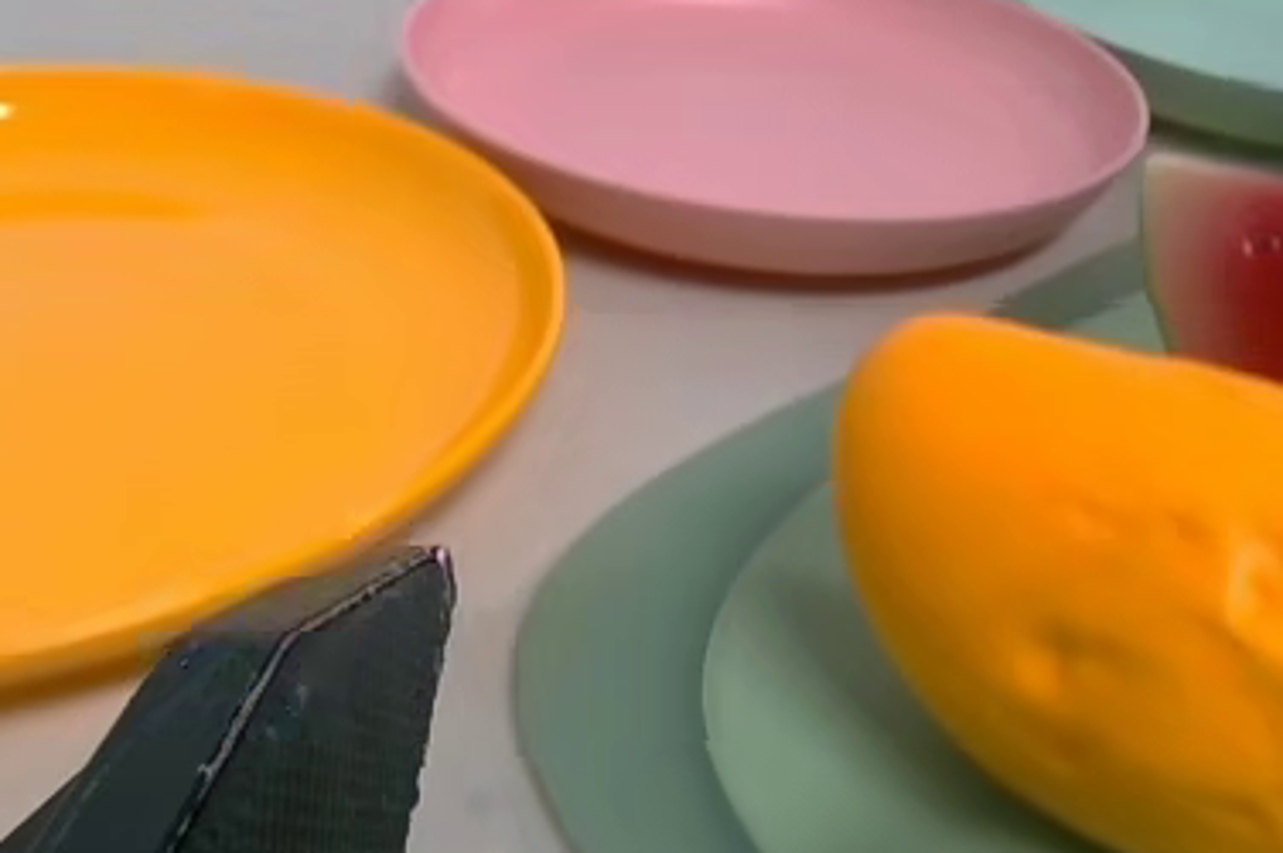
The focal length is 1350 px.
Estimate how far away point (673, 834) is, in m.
0.17
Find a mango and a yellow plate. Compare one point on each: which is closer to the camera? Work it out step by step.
Mango: pixel (1107, 544), depth ~ 14.2 cm
Yellow plate: pixel (83, 349), depth ~ 24.0 cm
Depths: 14.2 < 24.0
Answer: mango
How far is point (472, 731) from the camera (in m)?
0.18
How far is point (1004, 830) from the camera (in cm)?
16.7
